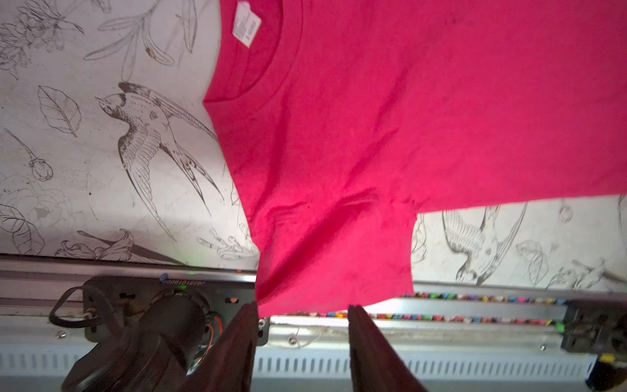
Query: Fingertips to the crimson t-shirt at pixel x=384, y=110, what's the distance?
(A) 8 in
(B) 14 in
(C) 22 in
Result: (A) 8 in
